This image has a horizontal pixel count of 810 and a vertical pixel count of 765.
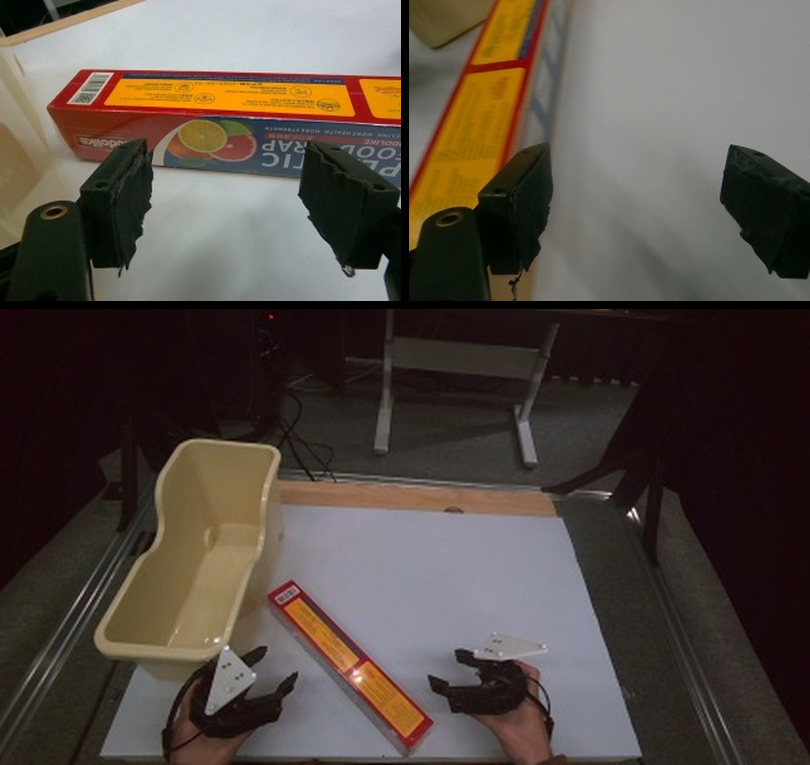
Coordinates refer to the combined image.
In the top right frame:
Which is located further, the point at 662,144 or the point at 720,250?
the point at 662,144

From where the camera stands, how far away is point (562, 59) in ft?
0.873

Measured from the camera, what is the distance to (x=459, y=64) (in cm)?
29.8

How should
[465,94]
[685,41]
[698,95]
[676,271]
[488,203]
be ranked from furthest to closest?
1. [685,41]
2. [698,95]
3. [465,94]
4. [676,271]
5. [488,203]

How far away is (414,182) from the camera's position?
0.449 feet

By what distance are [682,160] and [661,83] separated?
75mm

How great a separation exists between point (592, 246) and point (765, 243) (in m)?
0.104

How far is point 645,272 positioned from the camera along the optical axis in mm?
148

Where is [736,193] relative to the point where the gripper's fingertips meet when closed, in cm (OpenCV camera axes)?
(3.4, 0.8, -2.1)

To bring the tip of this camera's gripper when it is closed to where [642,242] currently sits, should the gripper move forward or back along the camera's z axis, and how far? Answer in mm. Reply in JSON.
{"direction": "forward", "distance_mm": 44}

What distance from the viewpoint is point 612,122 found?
0.211m

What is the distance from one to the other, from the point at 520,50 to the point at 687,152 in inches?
5.30

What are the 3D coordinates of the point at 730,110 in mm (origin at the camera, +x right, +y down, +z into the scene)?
(87, -28, 195)

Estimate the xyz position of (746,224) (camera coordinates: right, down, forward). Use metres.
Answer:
(0.044, 0.024, 0.087)

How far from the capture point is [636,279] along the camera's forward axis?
0.147m

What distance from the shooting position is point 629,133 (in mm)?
202

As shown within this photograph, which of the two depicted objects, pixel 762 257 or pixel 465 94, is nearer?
pixel 762 257

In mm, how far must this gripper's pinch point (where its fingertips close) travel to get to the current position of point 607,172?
76

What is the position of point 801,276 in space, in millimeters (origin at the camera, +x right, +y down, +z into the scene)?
(51, 34, 72)

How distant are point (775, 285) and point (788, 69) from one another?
0.517ft

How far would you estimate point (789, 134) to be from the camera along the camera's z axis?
176mm

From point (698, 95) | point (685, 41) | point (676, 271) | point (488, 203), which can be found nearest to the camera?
point (488, 203)

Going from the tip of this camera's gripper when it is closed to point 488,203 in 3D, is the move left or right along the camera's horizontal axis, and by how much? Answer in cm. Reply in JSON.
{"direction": "left", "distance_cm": 4.0}

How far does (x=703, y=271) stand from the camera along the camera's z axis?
5.61 inches

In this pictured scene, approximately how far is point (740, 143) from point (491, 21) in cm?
20.9

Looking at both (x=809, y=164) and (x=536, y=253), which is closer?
(x=536, y=253)

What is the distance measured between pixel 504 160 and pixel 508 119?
27 mm
